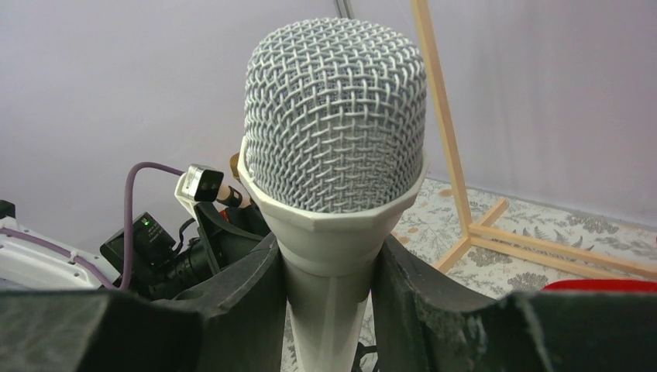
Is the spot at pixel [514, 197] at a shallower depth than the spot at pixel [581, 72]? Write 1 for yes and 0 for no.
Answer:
0
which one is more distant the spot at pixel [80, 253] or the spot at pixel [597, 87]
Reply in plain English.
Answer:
The spot at pixel [597, 87] is the farther one.
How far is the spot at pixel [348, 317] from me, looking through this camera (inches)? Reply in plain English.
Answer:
4.7 inches from the camera.
